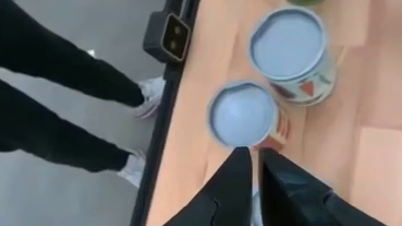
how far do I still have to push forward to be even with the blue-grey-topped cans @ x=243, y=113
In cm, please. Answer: The approach-axis offset between the TCP and the blue-grey-topped cans @ x=243, y=113 is 19.0 cm.
